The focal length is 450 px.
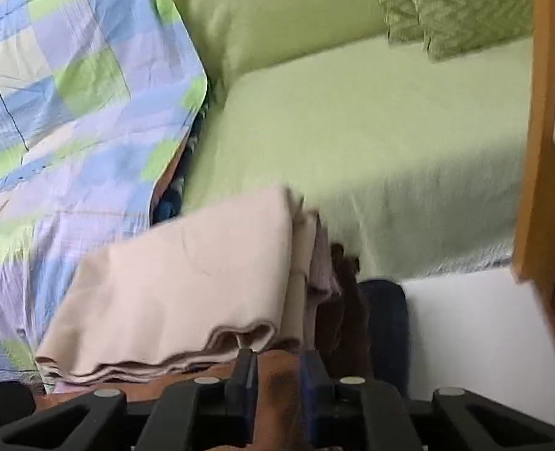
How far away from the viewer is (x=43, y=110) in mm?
1051

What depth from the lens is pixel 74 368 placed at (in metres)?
0.236

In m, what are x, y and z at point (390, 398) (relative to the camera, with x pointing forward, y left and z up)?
(0.087, -0.023, -0.035)

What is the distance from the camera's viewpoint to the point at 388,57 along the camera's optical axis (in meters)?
0.863

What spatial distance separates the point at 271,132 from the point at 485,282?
48.5cm

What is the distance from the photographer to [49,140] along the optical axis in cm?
107.8

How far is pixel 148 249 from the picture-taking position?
28.9 cm

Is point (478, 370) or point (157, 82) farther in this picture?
point (157, 82)

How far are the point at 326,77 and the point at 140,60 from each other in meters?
0.445

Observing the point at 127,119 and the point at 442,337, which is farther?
the point at 127,119

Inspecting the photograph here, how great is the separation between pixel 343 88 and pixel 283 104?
0.115 m

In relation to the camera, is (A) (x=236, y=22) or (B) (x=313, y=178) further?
(A) (x=236, y=22)

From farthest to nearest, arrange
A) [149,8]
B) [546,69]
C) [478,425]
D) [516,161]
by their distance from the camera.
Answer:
[149,8] → [516,161] → [546,69] → [478,425]

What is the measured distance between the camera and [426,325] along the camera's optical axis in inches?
14.14

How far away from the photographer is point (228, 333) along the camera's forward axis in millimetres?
199

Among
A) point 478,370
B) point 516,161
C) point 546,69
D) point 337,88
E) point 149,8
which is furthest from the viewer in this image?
point 149,8

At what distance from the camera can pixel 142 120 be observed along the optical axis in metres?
0.900

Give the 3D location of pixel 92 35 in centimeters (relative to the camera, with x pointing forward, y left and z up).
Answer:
(95.9, 43.4, 45.4)

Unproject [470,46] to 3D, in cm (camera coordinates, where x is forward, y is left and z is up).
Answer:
(76.9, -36.2, 34.2)

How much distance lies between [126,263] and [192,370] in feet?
0.367

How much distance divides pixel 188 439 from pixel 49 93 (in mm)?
1171

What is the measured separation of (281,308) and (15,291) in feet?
1.949

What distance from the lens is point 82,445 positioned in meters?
0.064
